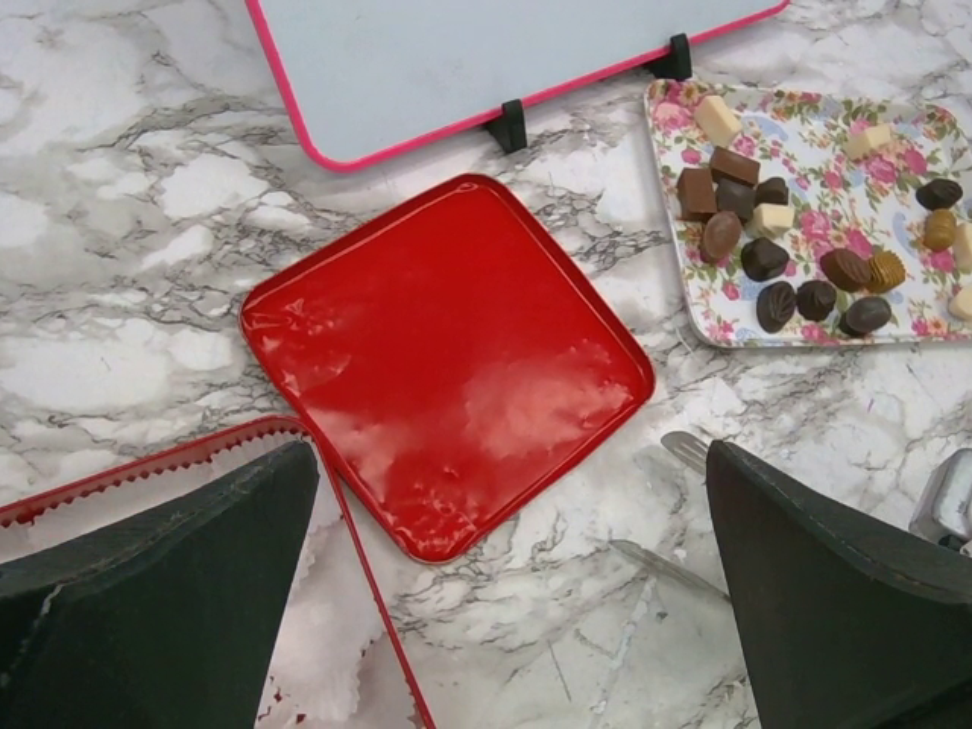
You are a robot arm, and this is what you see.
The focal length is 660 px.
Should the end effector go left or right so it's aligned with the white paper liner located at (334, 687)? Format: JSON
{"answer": "left"}
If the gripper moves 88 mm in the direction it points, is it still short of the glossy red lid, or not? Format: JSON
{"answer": true}
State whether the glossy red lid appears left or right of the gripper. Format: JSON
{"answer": "left"}
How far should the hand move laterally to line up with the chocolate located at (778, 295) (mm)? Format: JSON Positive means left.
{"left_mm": -169}
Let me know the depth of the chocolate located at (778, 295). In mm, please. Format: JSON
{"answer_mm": 442}
